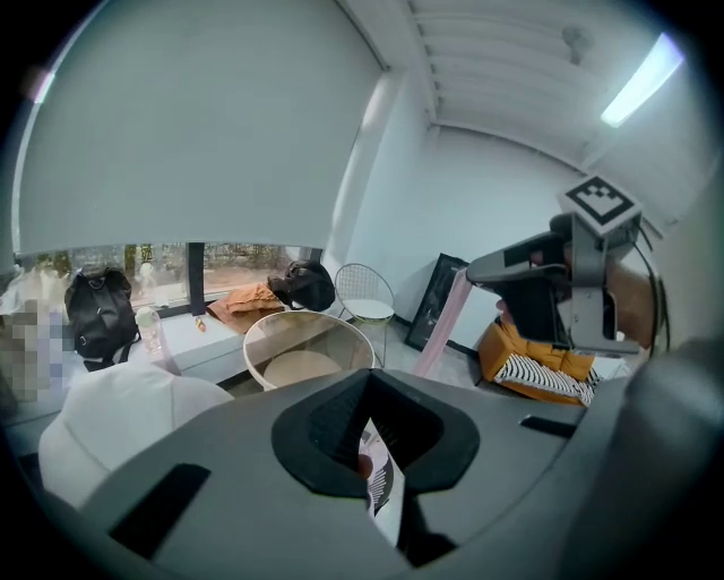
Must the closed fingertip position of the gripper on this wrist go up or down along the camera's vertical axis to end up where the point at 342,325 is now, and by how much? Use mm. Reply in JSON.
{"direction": "down", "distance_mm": 169}

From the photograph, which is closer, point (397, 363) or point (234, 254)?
point (234, 254)

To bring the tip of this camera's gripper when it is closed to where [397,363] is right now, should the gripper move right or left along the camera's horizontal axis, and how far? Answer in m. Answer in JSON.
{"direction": "right", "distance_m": 0.293}

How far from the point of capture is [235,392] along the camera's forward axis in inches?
28.60

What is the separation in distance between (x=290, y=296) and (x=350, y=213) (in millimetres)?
740

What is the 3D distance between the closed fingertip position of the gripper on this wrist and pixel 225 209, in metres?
0.911

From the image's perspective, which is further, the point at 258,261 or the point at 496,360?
the point at 496,360

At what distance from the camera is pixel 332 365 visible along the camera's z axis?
99.2cm

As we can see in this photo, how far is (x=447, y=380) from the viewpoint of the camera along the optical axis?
4.515 ft

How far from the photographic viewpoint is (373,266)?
179.7 cm

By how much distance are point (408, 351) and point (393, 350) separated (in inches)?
7.50

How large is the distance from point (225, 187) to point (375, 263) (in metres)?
1.447

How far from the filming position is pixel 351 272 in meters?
1.392

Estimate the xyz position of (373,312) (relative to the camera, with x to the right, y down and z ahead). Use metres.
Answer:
(0.068, 0.168, 1.237)

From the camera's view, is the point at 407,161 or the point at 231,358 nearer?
the point at 231,358

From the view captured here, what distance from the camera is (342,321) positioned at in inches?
40.29

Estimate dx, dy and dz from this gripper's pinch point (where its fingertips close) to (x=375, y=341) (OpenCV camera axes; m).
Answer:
(0.098, 0.485, 1.595)

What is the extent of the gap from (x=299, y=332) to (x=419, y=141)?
2.262 metres

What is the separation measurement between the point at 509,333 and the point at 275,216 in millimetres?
2291

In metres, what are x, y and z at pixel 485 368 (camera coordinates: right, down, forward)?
(1.186, 0.781, 1.378)

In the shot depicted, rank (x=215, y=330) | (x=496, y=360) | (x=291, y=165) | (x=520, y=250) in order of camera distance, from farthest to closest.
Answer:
(x=496, y=360)
(x=291, y=165)
(x=215, y=330)
(x=520, y=250)

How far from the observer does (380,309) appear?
4.294ft

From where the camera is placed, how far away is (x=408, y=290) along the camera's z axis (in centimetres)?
212.9

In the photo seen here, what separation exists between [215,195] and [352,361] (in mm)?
1081

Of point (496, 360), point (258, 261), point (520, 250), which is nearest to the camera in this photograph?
point (520, 250)

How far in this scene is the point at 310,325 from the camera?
1060 millimetres

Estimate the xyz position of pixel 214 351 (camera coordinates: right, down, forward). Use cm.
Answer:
(-69.2, 28.9, 61.0)
